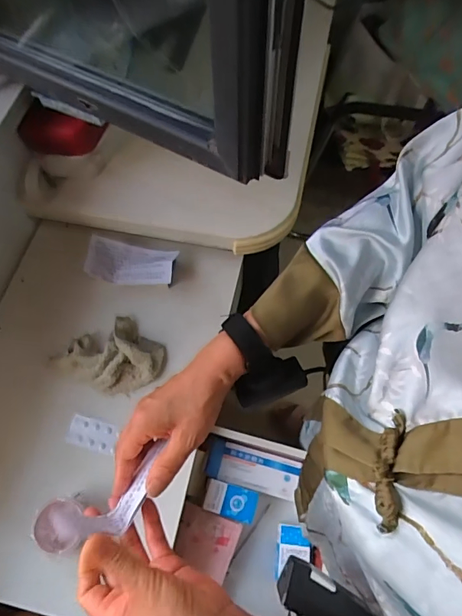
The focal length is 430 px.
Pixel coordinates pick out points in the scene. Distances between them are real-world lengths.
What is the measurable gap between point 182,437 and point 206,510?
1.094 feet

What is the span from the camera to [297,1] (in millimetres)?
373

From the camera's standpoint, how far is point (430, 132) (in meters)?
0.351

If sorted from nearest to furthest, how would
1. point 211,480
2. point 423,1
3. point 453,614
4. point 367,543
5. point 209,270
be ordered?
point 453,614
point 367,543
point 211,480
point 209,270
point 423,1

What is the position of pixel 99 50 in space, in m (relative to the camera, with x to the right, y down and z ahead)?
(-0.225, -0.437, 0.727)

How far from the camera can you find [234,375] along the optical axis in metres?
0.378

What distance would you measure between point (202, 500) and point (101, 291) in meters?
0.381

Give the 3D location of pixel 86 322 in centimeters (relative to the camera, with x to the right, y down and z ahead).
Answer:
(-24.3, 2.5, 71.5)

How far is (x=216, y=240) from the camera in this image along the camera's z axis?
70.8 cm

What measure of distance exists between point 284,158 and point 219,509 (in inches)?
19.96

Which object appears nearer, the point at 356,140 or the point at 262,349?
the point at 262,349

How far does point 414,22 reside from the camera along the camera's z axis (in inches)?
45.11

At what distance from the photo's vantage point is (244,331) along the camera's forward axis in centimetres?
39.3

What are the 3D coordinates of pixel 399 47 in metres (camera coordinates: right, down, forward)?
(0.454, -0.700, 1.156)

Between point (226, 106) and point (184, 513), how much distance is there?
0.569 metres

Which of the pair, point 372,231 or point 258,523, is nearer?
point 372,231

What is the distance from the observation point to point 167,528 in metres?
0.635

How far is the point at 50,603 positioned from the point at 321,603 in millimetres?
408

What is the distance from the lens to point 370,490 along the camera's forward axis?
30.2 centimetres

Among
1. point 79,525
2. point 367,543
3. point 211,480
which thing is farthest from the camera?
point 211,480

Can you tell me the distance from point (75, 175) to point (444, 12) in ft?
3.527

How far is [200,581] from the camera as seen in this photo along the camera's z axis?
344mm

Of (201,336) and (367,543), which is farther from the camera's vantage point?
(201,336)
